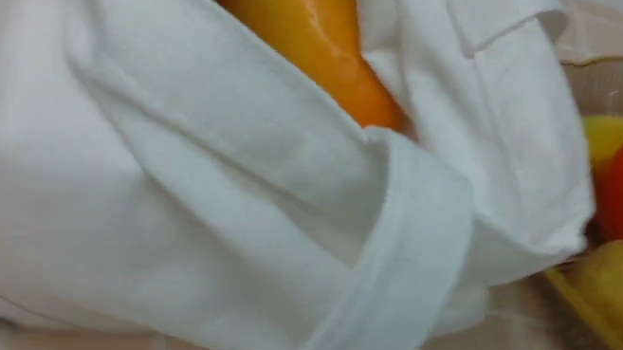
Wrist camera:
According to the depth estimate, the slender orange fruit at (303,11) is 10.4in from the camera.
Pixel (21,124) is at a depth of 7.3in.
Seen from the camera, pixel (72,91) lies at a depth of 7.4in.
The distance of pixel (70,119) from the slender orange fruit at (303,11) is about 3.9in.
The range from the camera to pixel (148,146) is 7.3in.
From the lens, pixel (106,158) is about 7.4in away.
